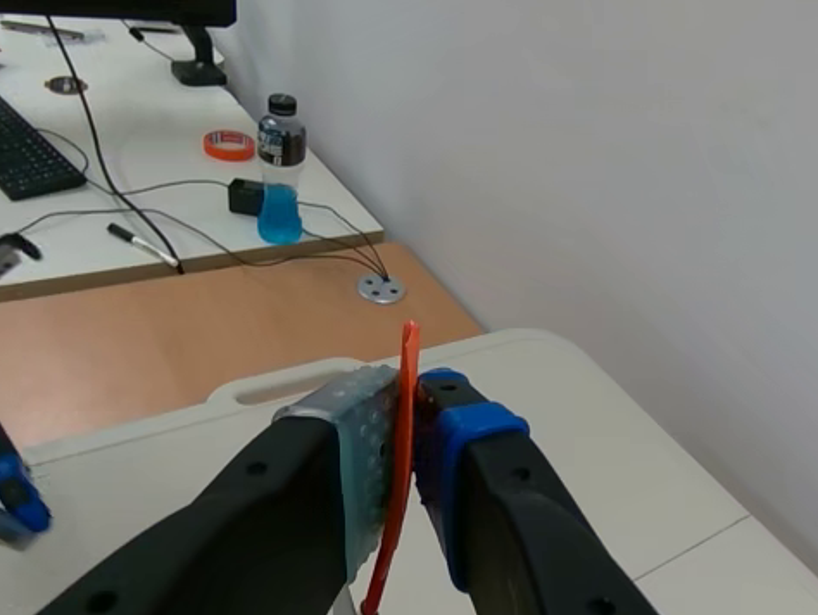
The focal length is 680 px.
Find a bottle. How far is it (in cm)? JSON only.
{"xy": [282, 133], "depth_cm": 95.8}
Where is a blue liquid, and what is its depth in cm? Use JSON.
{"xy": [278, 223], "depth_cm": 106.8}
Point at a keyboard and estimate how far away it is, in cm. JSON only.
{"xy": [28, 168], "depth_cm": 105.7}
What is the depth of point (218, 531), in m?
0.075
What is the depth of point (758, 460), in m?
0.698
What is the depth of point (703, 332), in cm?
71.3
